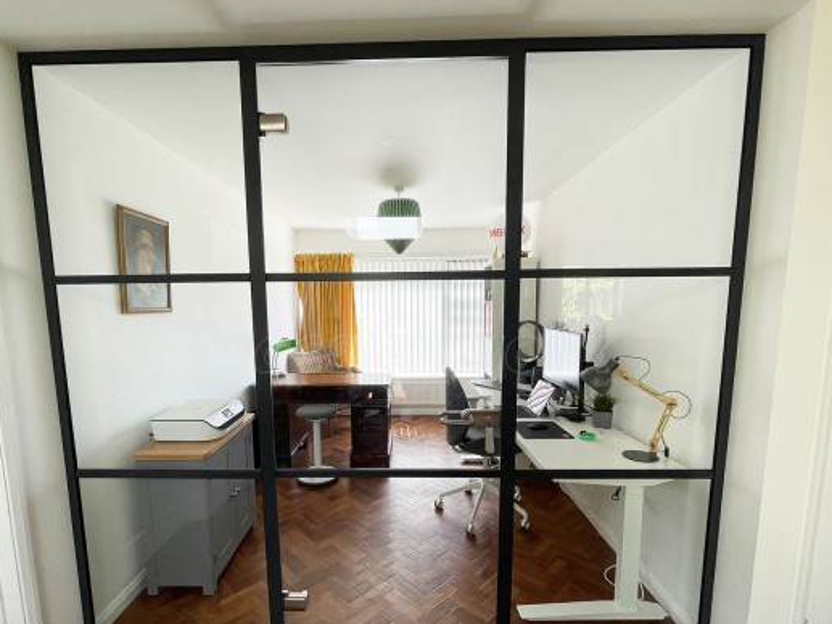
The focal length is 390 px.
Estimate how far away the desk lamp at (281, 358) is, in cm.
183.7
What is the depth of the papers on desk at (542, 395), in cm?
215.4
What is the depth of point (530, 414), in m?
2.098
